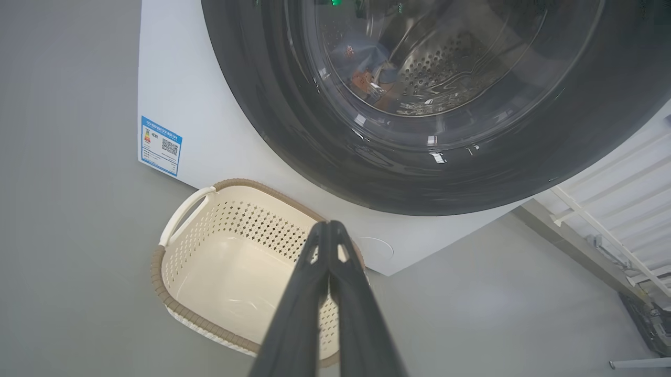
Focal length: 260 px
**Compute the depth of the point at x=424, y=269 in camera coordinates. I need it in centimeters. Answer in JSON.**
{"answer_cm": 70.0}

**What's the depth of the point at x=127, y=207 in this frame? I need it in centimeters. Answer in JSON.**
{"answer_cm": 42.5}

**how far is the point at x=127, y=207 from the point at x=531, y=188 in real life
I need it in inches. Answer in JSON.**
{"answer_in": 24.2}

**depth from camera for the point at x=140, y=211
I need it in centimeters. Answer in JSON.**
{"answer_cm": 43.3}

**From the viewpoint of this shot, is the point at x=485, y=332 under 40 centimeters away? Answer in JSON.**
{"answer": false}

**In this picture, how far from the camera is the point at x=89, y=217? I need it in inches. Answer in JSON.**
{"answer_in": 15.3}

